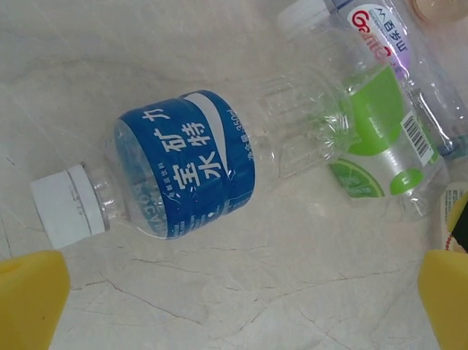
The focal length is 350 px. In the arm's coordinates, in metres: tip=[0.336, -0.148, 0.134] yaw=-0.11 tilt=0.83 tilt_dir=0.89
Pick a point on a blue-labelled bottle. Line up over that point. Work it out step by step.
Blue-labelled bottle: pixel (188, 158)
Spot straight below the gripper: (133, 241)
Offset right in the picture ~ 0.004 m
Offset up in the picture ~ 0.037 m
Picture right, in the arm's axes = (cos(yaw), sin(yaw)) = (cos(-0.11), sin(-0.11)) = (0.994, -0.110)
Picture up, in the arm's axes = (-sin(yaw), cos(yaw)) = (0.110, 0.994)
Move = offset right * picture right + offset up * picture up = 0.004 * (0.994, -0.110) + 0.037 * (0.110, 0.994) = (0.008, 0.036) m
New position = tip + move = (0.336, -0.148) + (0.008, 0.036) = (0.344, -0.112) m
Length of the move = sqrt(0.008**2 + 0.036**2) = 0.037 m
Lined up before the move (within 0.02 m)? 0.037 >= 0.02, so no
